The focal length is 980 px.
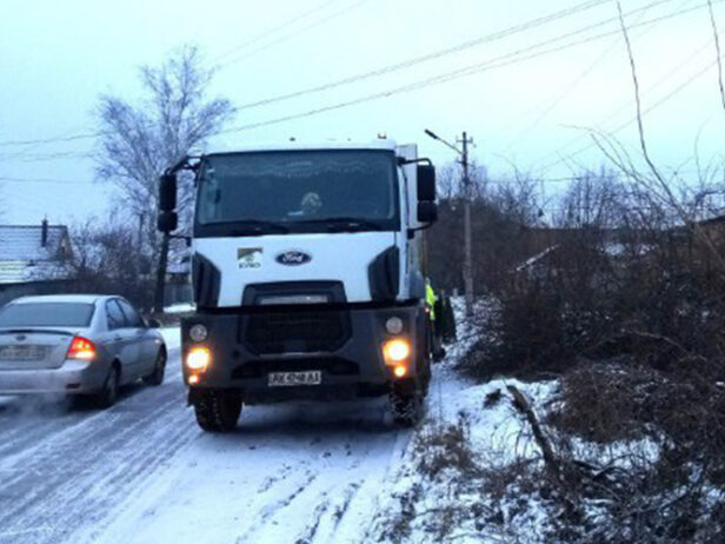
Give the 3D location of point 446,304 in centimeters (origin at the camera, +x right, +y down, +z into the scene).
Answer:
(168, 65, 1955)

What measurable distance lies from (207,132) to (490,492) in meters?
47.1

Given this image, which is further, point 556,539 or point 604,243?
point 604,243

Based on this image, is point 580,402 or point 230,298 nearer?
point 580,402

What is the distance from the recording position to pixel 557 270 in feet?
44.6

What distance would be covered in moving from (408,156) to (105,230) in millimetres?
64617

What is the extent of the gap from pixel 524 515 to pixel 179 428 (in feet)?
19.5

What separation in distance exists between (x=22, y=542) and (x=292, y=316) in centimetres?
373

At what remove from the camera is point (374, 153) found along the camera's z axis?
10.3 m

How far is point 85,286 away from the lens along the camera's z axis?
153ft

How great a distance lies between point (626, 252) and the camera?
11949 millimetres

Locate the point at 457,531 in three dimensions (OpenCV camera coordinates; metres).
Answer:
(0.59, 1.62, 6.09)

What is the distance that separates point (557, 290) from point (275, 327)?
5073 millimetres

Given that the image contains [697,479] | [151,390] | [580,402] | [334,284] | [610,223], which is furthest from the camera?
[151,390]

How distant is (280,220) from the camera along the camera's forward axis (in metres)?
9.93

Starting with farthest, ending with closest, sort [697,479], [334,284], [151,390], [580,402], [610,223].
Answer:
[151,390], [610,223], [334,284], [580,402], [697,479]

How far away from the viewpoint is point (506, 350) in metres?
14.2

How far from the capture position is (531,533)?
579 cm

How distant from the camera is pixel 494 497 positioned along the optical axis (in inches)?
261

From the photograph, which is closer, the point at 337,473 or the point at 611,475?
the point at 611,475

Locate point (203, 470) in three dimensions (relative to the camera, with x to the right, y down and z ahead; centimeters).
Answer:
(-139, 175, 882)

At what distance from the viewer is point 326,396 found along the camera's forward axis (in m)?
9.80

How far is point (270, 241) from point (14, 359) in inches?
176
